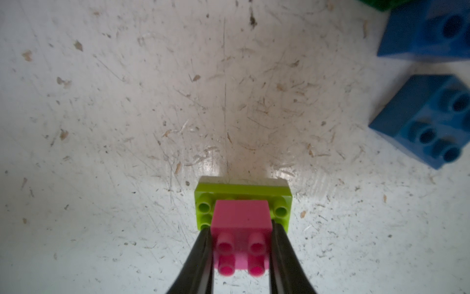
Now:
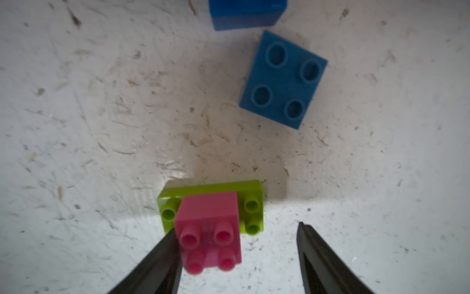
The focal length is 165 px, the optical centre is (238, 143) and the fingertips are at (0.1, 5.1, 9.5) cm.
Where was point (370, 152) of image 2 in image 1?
out of view
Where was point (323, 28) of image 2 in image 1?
out of view
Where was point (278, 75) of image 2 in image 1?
[450, 120]
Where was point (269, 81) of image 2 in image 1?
[438, 124]
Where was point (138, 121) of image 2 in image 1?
[270, 122]
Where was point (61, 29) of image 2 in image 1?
[236, 26]
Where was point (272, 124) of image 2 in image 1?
[391, 153]
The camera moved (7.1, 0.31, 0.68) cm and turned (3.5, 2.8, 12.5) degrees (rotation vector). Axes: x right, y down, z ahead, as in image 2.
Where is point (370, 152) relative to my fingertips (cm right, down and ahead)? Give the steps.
Match in image 1: out of view, so can't triangulate
Depth ≈ 11.4 cm
Right of the camera = (x − centre x) × depth ÷ focal length = (370 − 238) × 11.4 ÷ 165 = 9.1 cm
Down from the camera = (y − centre y) × depth ÷ focal length = (152 − 143) × 11.4 ÷ 165 = 0.6 cm
From the fingertips = (right, down, depth) − fingertips = (9.1, 0.6, 11.4) − (0.1, 5.1, 9.5) = (9.0, -4.5, 1.9) cm
Would closing now pinch that exact spot? no
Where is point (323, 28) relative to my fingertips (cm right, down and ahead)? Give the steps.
Match in image 1: out of view, so can't triangulate
Depth ≈ 9.1 cm
Right of the camera ≈ 4.7 cm
Down from the camera ≈ -5.9 cm
From the fingertips = (right, down, depth) − fingertips = (4.7, -5.9, 9.1) − (0.1, 5.1, 9.5) = (4.6, -11.0, -0.4) cm
Would closing now pinch that exact spot? no
